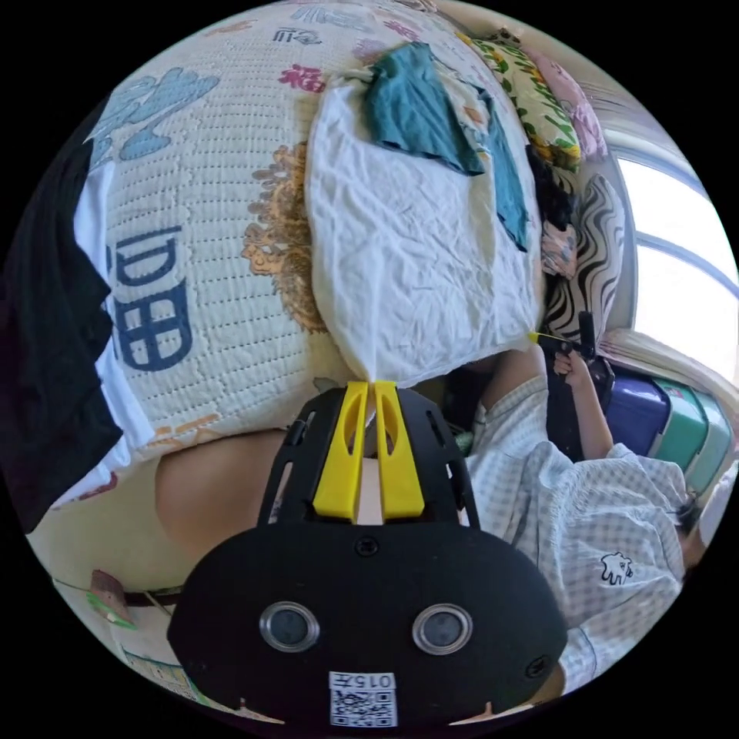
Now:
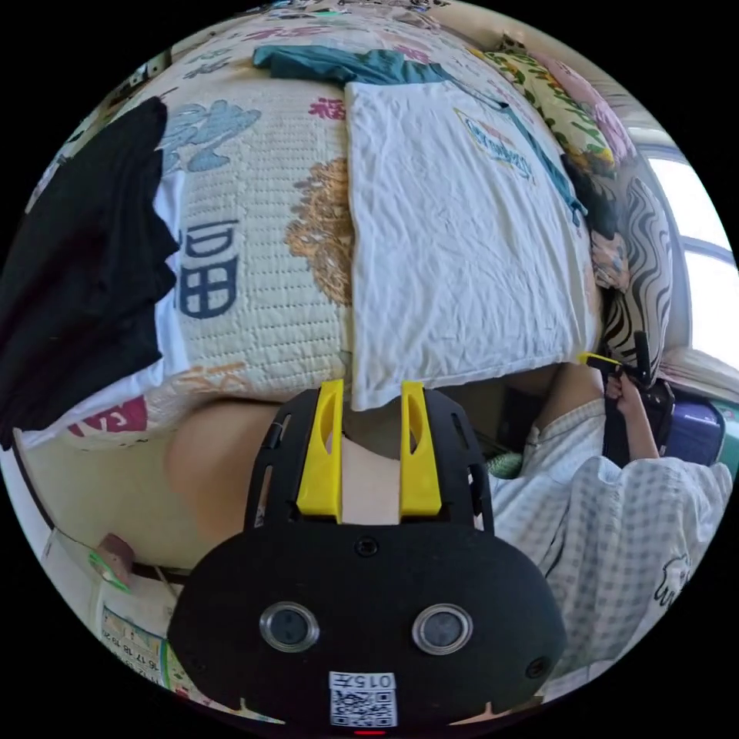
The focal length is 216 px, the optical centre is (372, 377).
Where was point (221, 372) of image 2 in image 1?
[191, 428]
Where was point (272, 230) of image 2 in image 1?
[226, 239]
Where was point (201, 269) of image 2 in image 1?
[140, 302]
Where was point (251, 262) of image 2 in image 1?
[203, 287]
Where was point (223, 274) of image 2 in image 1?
[170, 308]
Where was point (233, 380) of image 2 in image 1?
[207, 434]
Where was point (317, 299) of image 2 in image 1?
[288, 329]
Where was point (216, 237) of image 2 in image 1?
[154, 254]
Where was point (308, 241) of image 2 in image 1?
[271, 252]
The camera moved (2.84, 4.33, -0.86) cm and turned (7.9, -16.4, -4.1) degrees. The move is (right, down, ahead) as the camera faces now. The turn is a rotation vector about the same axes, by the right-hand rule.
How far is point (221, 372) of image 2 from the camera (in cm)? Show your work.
In image 1: (191, 428)
Lens distortion: too large to triangulate
Depth by eye ~ 13.2 cm
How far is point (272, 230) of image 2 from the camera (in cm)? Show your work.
In image 1: (226, 239)
Lens distortion: too large to triangulate
Depth by eye ~ 13.5 cm
